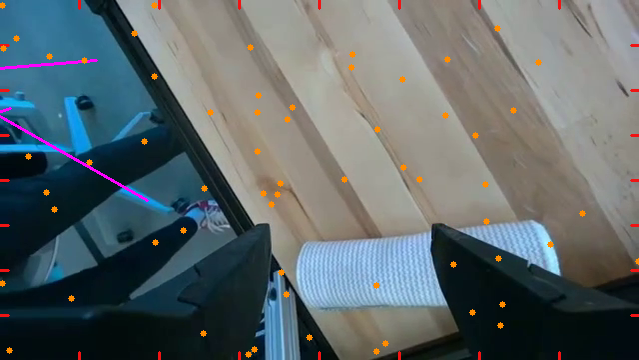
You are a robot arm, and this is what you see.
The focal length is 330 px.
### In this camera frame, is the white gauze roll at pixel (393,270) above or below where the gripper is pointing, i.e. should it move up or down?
Down.

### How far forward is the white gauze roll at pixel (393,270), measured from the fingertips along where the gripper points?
About 7.9 cm.

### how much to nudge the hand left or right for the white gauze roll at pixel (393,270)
3.3 cm right.

